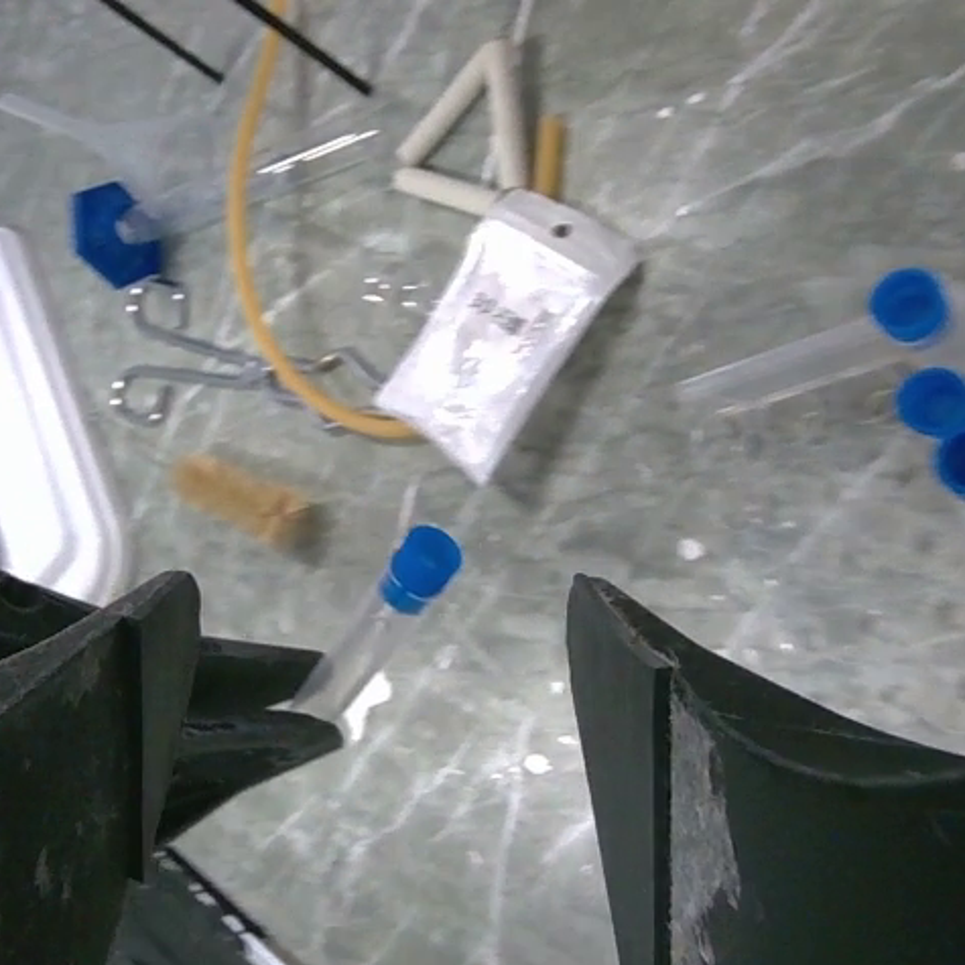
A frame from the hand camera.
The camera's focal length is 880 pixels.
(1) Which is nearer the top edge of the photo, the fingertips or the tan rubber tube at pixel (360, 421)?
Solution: the tan rubber tube at pixel (360, 421)
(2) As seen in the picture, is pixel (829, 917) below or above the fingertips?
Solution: below
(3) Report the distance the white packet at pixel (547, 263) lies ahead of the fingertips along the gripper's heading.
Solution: 172 mm
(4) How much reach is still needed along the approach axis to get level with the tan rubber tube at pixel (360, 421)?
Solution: 171 mm
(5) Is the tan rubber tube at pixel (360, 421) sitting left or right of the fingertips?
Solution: left
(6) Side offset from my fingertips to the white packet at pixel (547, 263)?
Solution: 50 mm to the right
